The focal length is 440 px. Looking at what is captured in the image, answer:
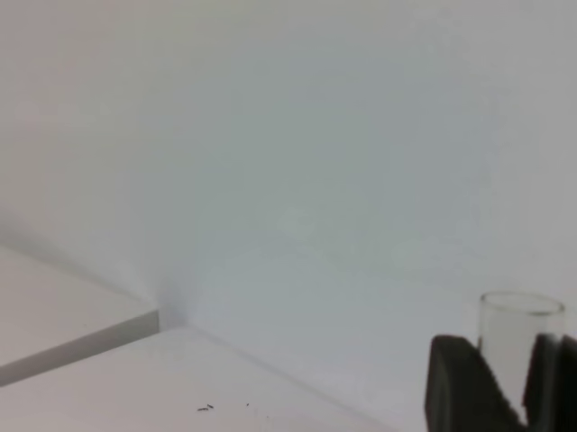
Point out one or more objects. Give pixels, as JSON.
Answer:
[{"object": "test tube", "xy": [519, 338]}]

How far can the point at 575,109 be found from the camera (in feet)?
0.954
